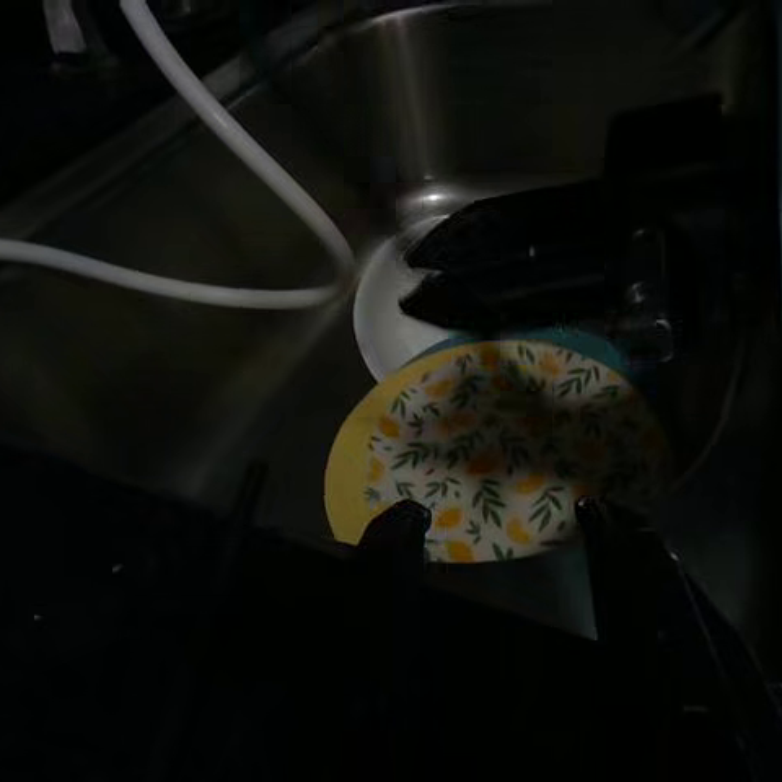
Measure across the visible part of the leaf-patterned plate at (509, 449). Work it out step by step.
Actual span: about 21.5 cm
Edge pixels: (328, 463), (665, 438)
Span in the image = sqrt((665 - 328)^2 + (463 - 438)^2) = 338 px
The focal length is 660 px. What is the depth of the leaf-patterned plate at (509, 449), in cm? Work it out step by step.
Depth = focal length * actual span / span in the image = 660 * 21.5 / 338 = 42.0 cm
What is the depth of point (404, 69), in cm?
56.9
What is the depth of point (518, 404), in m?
0.449
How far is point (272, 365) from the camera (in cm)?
51.1
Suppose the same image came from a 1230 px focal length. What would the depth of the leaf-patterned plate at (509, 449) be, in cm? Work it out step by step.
Depth = focal length * actual span / span in the image = 1230 * 21.5 / 338 = 78.2 cm
